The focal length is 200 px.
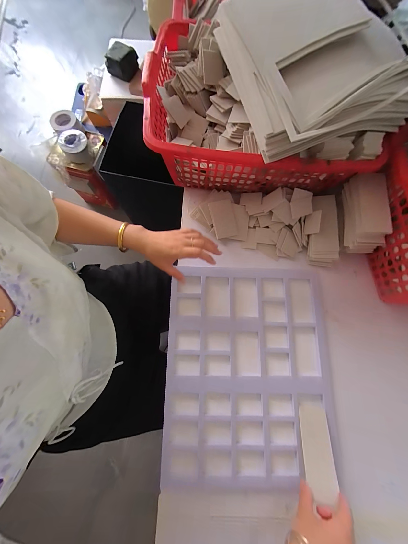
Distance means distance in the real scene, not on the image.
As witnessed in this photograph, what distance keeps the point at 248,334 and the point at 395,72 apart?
0.51 metres

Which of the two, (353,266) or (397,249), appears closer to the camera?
(397,249)

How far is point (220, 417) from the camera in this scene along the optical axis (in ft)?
1.32

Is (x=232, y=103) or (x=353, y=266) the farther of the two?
(x=353, y=266)

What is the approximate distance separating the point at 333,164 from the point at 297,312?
309 millimetres

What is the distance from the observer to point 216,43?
40.1cm

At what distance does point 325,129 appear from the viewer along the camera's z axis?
1.001 feet

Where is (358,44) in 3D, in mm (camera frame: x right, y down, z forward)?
(242, -357, 312)

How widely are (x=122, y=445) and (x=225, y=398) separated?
1.06 meters

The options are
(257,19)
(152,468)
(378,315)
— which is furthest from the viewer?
(152,468)

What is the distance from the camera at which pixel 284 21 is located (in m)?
0.36

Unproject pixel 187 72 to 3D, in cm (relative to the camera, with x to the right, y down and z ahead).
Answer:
(-3.7, -44.6, 44.4)

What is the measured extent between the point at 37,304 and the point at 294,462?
52.4 cm

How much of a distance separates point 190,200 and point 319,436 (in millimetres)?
615

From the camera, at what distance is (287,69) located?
1.045 ft

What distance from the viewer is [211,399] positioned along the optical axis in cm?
40.8

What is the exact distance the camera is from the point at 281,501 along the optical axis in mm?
374

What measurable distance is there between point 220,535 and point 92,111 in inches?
71.31

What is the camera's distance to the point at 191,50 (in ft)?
1.50

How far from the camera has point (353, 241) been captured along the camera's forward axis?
0.44 m

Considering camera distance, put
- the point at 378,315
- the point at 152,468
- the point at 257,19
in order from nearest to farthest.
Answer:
the point at 257,19
the point at 378,315
the point at 152,468

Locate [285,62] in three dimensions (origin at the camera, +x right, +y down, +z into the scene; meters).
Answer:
(0.130, -0.336, 0.318)

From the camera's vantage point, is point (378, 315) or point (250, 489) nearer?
point (250, 489)
